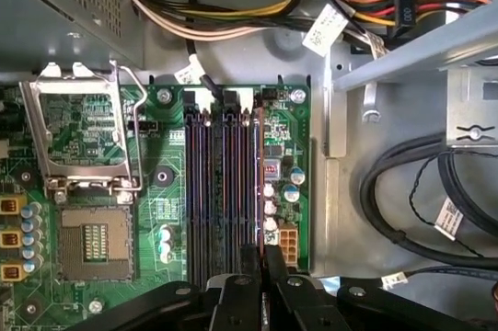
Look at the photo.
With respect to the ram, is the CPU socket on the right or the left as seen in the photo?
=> left
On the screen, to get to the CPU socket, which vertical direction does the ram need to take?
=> down
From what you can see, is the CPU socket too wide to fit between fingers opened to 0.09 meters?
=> No.
